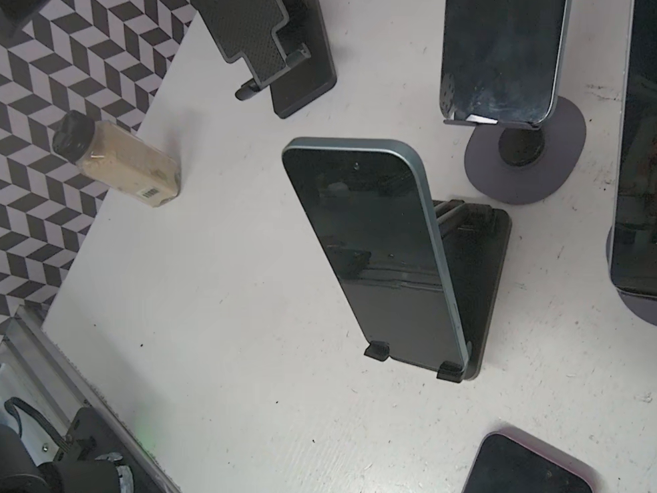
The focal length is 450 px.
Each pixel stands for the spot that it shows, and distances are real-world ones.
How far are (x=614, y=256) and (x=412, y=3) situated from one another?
0.995 feet

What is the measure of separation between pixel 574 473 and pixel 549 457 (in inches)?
0.61

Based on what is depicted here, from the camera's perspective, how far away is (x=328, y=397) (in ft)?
1.11

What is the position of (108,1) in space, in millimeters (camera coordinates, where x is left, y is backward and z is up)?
(251, -592, 266)

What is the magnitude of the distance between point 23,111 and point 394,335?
1.702 ft

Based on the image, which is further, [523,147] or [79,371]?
[79,371]

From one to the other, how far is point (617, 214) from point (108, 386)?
484 millimetres

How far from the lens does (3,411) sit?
576 millimetres

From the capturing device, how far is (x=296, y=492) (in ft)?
1.08

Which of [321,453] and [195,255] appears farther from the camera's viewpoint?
[195,255]

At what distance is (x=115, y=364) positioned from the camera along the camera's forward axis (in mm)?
488

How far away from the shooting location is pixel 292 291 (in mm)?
388

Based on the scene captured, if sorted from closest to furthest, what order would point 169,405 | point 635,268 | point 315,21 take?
1. point 635,268
2. point 169,405
3. point 315,21

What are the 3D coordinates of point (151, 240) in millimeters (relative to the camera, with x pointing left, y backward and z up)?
(185, -516, 3)

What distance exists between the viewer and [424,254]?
7.89 inches

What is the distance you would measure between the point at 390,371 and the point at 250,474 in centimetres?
14.4

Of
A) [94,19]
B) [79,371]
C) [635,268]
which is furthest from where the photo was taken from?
[94,19]

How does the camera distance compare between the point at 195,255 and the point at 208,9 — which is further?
the point at 195,255

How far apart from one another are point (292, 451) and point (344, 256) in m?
0.18

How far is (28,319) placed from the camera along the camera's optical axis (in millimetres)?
610

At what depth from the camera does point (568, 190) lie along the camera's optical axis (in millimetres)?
287

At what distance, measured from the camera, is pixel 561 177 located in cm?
29.1

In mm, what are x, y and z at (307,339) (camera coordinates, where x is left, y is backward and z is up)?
(14, -365, -72)
